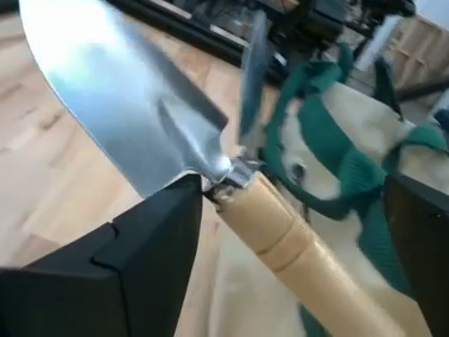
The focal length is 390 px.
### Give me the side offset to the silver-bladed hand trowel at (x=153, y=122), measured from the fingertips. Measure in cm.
The left-right offset of the silver-bladed hand trowel at (x=153, y=122) with respect to the end effector is 4.0 cm to the left.

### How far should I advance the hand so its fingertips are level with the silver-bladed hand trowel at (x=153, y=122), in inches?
The remaining forward travel before the fingers are even with the silver-bladed hand trowel at (x=153, y=122) is 0.3 in.

